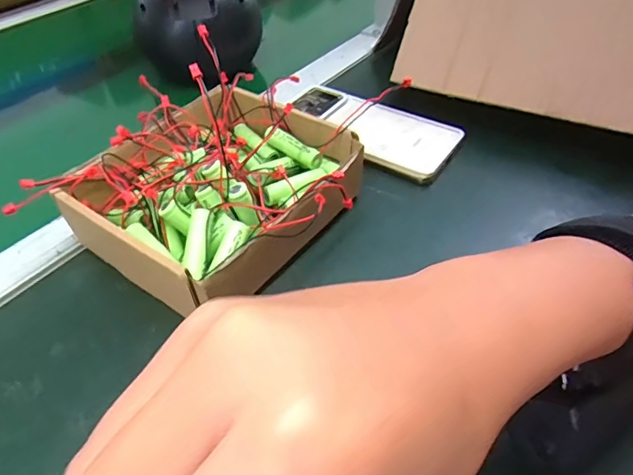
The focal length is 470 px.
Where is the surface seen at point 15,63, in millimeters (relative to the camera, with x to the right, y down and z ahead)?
(-456, -265, 717)

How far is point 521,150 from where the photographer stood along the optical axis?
39.1 cm

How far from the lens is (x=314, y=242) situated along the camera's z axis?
0.335 meters

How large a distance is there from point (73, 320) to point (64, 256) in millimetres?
59

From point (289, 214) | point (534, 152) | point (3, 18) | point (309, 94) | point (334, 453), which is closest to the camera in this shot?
point (334, 453)

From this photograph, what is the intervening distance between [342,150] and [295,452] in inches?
11.39

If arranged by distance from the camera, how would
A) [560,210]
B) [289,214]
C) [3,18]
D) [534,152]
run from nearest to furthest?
[289,214], [560,210], [534,152], [3,18]

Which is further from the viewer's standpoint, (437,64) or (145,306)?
(437,64)

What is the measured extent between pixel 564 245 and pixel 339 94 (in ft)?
1.037

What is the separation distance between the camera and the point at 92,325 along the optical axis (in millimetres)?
295

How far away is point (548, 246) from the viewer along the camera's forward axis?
0.179 metres

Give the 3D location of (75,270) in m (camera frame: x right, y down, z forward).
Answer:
(-0.166, 0.023, 0.325)

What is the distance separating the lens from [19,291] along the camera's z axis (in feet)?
1.033

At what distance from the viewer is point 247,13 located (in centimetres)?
48.5

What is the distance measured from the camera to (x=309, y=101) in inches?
17.72

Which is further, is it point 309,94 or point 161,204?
point 309,94

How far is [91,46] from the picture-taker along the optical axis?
77.5cm

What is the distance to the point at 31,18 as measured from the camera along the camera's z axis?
28.07 inches

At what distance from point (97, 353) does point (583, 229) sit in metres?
0.264

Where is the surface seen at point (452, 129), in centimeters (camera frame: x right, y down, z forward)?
(11.8, -9.4, 40.9)

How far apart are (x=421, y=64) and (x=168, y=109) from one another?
0.223 meters

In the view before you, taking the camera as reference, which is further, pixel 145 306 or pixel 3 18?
pixel 3 18

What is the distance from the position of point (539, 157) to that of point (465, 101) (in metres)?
0.078
